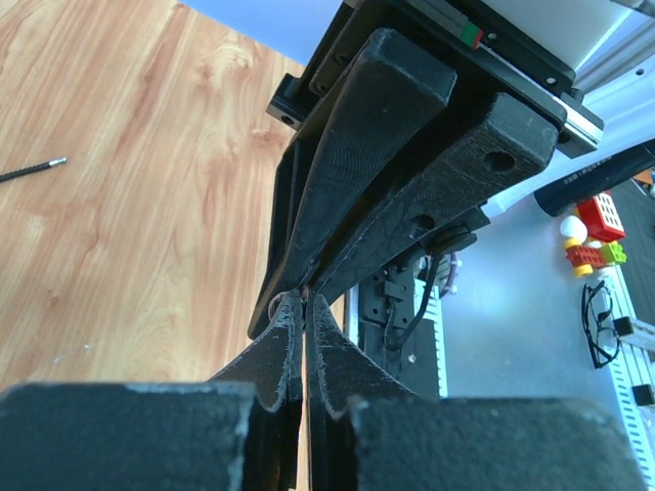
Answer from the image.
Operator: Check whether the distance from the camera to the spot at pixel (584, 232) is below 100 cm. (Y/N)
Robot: Y
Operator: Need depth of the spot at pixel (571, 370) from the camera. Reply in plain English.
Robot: It's 62.7 cm away.
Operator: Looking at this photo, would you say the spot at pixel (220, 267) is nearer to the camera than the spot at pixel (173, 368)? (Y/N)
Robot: N
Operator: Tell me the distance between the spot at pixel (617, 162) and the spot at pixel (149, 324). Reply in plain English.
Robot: 70.8 cm or so.
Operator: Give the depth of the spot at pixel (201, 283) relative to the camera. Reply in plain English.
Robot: Estimated at 40.0 cm.
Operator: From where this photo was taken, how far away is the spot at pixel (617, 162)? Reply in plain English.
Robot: Looks like 69.5 cm.
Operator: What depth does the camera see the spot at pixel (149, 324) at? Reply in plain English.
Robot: The spot at pixel (149, 324) sits about 36.0 cm away.
